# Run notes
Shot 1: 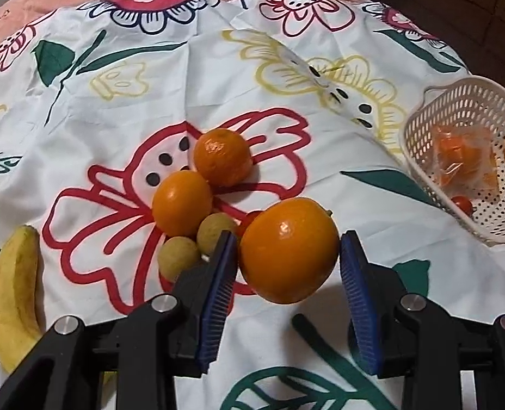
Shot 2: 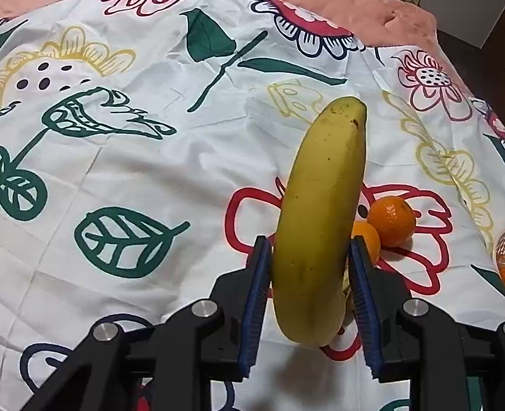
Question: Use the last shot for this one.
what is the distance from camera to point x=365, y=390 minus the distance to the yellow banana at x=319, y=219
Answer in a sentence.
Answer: The depth of point x=365, y=390 exceeds that of the yellow banana at x=319, y=219 by 6.4 cm.

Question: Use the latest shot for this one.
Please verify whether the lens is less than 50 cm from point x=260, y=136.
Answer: Yes.

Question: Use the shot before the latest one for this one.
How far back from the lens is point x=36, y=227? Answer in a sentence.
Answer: The image puts point x=36, y=227 at a depth of 19.2 cm.

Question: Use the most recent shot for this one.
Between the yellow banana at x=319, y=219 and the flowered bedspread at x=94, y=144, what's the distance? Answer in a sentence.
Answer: Measured in 3D, the distance from the yellow banana at x=319, y=219 to the flowered bedspread at x=94, y=144 is 16.5 cm.

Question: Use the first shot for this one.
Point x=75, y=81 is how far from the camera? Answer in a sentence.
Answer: Point x=75, y=81 has a depth from the camera of 30.8 cm.

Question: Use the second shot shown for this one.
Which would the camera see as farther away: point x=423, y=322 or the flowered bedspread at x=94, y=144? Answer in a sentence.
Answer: Between point x=423, y=322 and the flowered bedspread at x=94, y=144, the one lying at greater depth is the flowered bedspread at x=94, y=144.

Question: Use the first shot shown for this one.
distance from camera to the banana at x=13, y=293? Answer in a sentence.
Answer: The depth of the banana at x=13, y=293 is 15.0 cm.

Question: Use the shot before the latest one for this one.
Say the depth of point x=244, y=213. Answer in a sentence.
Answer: The estimated depth of point x=244, y=213 from the camera is 21.6 cm.

